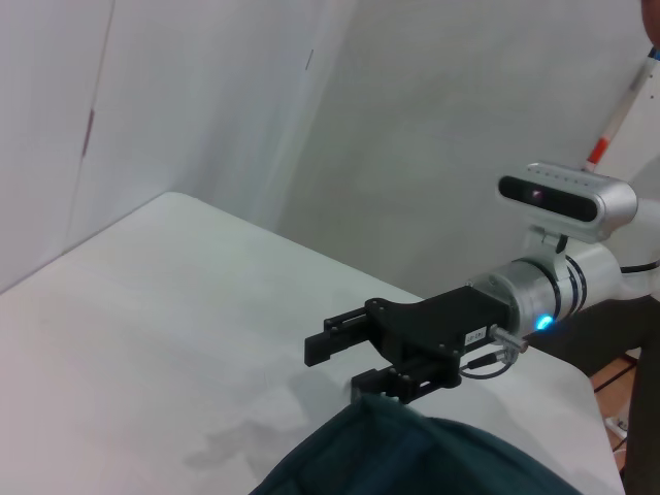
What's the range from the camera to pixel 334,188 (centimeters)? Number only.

177.8

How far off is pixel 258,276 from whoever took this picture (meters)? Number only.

0.707

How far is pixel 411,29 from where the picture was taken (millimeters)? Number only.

1583

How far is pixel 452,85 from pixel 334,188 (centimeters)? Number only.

41.9

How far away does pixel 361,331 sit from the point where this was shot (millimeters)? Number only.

453

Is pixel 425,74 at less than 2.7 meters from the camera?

yep

